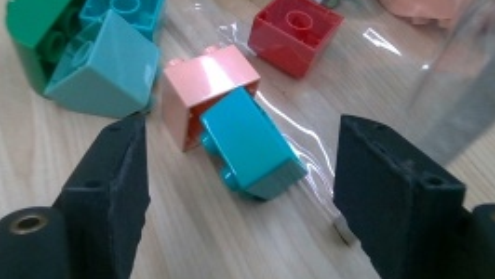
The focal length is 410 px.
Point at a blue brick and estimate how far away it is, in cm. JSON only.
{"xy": [252, 142], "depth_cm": 13.4}
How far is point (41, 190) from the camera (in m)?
0.150
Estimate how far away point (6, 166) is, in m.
0.154
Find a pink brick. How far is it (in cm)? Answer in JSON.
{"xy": [200, 101], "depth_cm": 14.2}
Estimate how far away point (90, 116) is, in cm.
17.0
